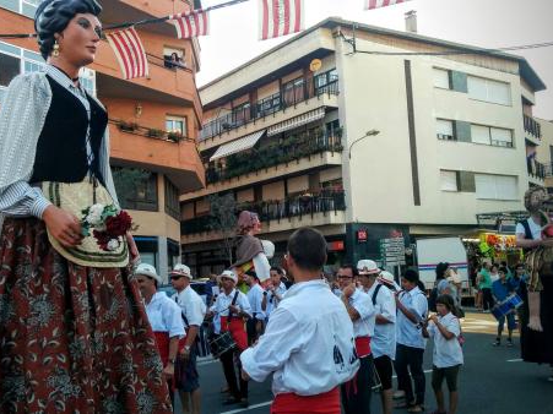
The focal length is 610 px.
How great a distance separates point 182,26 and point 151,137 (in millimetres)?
15004

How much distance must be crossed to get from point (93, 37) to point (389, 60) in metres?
36.7

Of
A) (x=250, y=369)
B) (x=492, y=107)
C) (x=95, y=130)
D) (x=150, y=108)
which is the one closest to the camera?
(x=95, y=130)

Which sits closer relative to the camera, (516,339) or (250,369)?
(250,369)

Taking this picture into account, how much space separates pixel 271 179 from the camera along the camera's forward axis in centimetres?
4054

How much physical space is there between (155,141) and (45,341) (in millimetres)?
24304

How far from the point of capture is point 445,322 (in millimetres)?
8221

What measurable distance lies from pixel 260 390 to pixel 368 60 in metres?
29.5

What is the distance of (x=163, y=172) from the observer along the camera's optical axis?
28.1 metres

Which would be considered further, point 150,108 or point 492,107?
point 492,107

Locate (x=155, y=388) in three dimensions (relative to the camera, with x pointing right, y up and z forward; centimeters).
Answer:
(-51, -76, 250)

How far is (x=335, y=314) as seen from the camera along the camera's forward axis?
3.87 metres

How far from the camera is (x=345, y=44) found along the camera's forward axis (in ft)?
118

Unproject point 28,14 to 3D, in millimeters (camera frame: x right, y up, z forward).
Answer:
(-8305, 6480, 19957)

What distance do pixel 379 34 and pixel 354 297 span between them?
32970 mm

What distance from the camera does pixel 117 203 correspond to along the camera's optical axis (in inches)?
110

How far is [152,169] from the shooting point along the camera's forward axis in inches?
1064

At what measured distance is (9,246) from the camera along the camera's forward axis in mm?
2422

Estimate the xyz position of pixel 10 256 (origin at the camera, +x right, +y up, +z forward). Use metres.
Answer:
(-1.08, -0.20, 2.40)

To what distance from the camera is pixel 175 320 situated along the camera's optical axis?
23.8ft

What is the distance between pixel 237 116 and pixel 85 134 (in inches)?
1642

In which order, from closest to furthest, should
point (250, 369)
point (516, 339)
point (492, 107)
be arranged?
point (250, 369) → point (516, 339) → point (492, 107)
